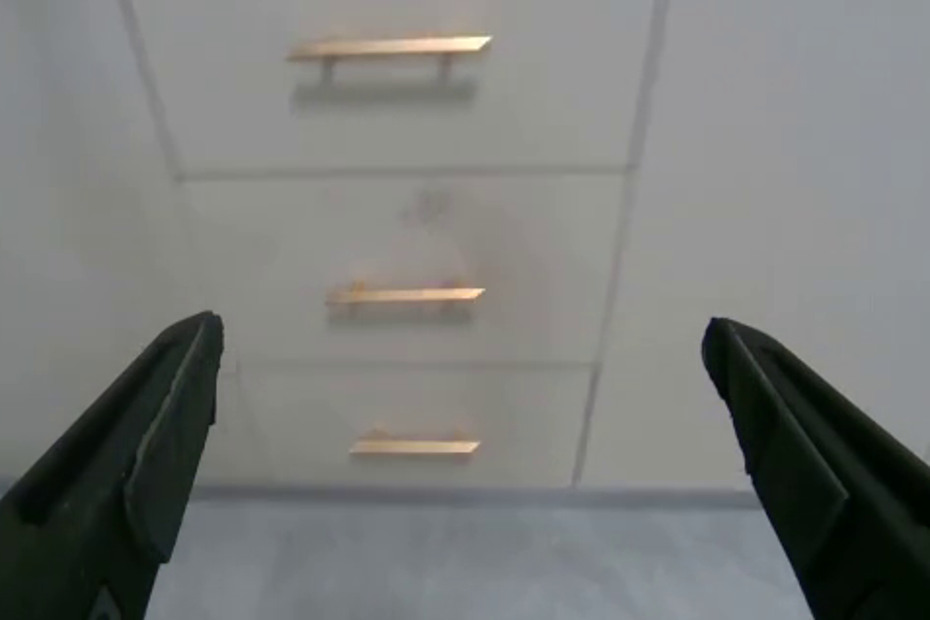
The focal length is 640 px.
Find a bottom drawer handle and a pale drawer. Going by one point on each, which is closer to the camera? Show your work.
Bottom drawer handle: at (377, 445), depth ≈ 82.5 cm
Pale drawer: at (529, 106), depth ≈ 53.2 cm
Depths: 53.2 < 82.5
Closer: pale drawer
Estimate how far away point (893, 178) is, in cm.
55.9
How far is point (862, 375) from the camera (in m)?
0.719
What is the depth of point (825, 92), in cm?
51.5
